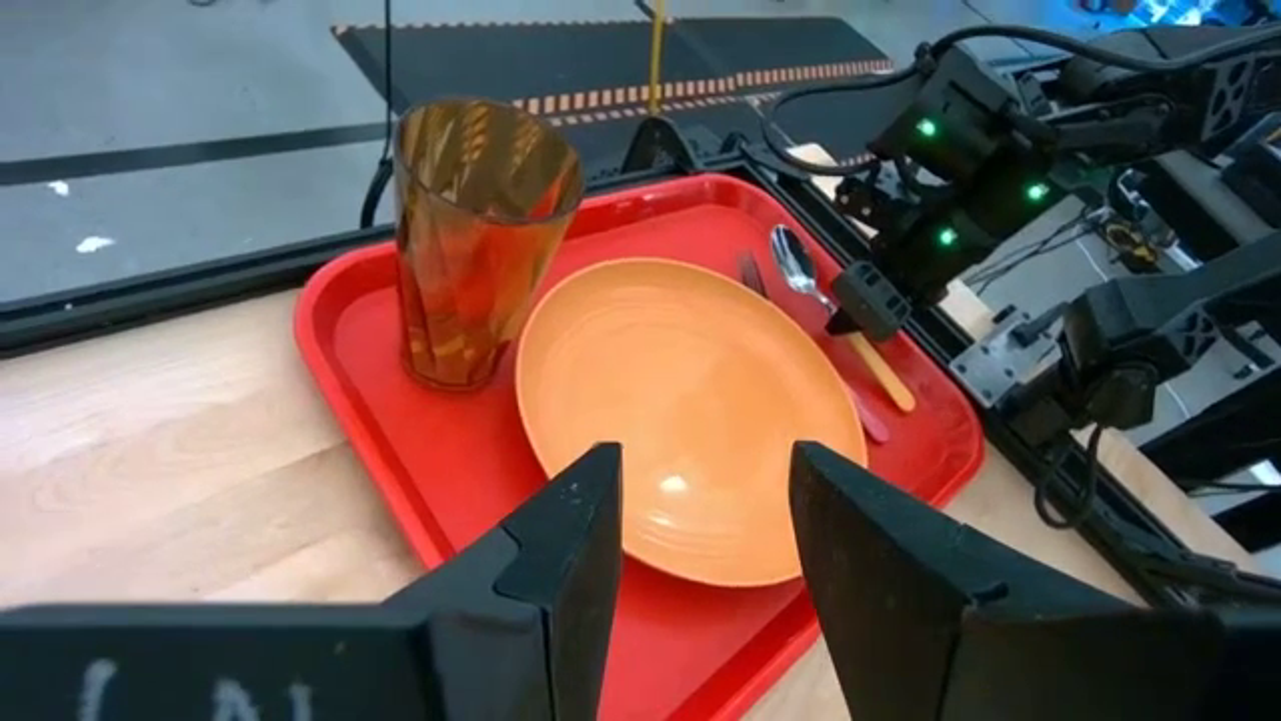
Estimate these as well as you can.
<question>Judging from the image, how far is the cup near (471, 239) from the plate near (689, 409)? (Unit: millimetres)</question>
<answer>~213 mm.</answer>
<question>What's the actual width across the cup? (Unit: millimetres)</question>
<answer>~80 mm.</answer>
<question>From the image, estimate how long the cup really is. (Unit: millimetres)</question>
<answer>~157 mm.</answer>
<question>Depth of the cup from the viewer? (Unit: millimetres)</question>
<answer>~294 mm.</answer>
